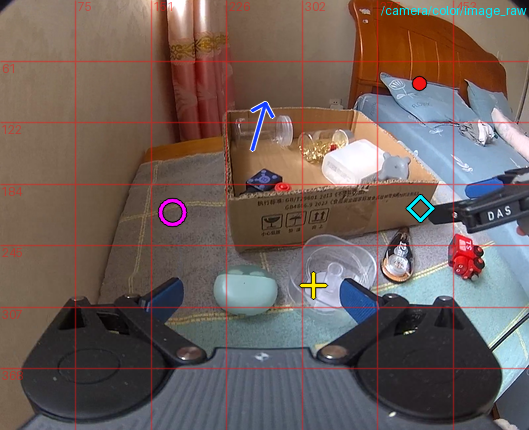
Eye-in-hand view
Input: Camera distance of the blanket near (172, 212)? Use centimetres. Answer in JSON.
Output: {"value_cm": 31.3}
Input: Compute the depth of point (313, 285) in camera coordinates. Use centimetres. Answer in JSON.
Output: {"value_cm": 20.6}
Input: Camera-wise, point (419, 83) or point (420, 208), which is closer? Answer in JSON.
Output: {"value": "point (420, 208)"}
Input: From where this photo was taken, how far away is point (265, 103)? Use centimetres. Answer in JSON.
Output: {"value_cm": 135.4}
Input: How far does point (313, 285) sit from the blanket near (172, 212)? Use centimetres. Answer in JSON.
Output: {"value_cm": 20.7}
